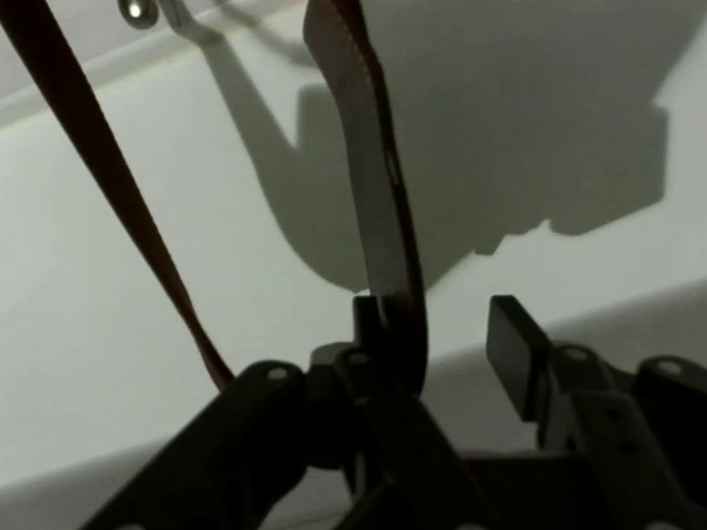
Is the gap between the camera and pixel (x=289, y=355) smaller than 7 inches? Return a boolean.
False
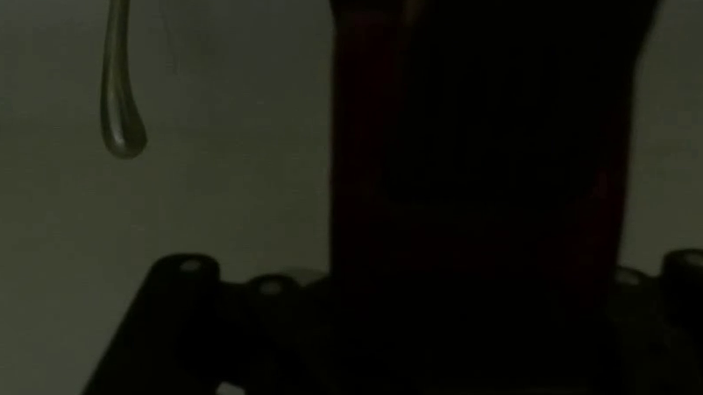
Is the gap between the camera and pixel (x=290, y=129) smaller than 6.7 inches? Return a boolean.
False
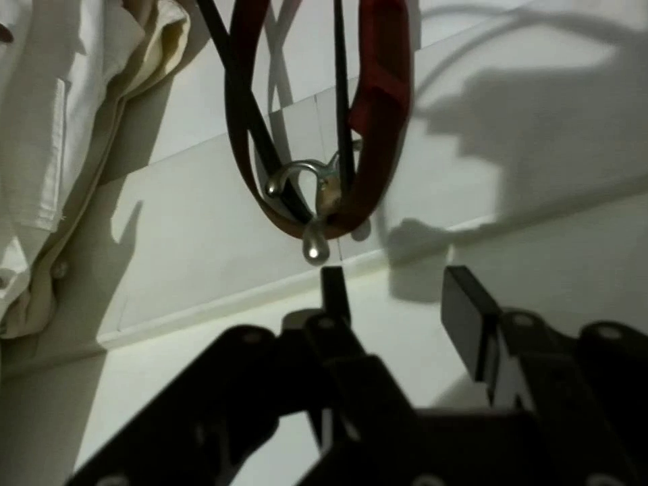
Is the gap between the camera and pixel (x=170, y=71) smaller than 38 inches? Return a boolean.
True
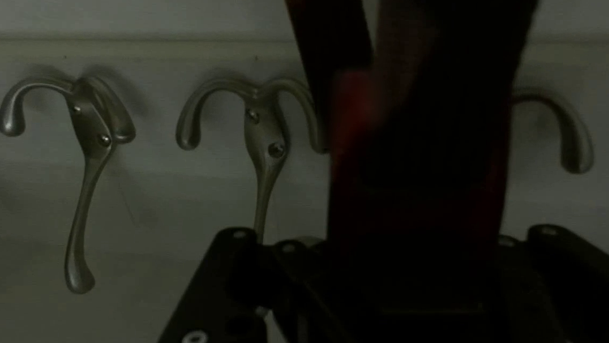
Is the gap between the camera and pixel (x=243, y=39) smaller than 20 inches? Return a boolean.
True
